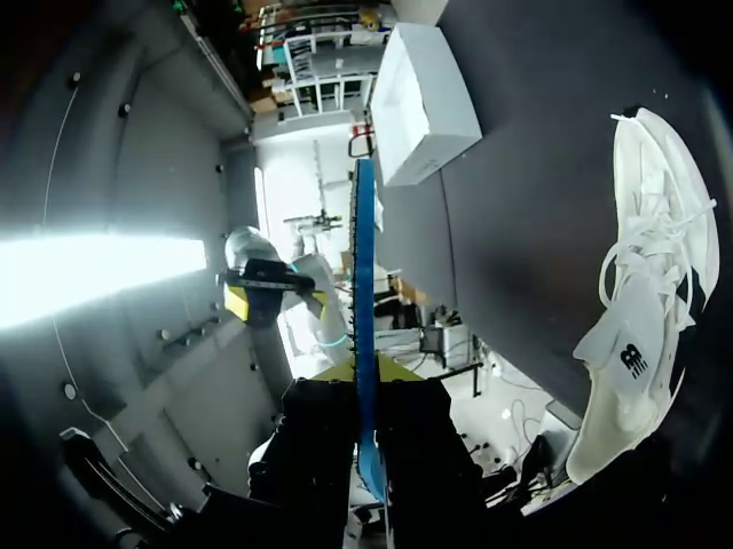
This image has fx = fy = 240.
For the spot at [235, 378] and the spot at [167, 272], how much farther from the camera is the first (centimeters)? 193
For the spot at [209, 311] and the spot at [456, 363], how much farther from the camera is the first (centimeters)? 134
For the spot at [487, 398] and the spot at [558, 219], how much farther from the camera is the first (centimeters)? 152
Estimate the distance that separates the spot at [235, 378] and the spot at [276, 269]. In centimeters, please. 422
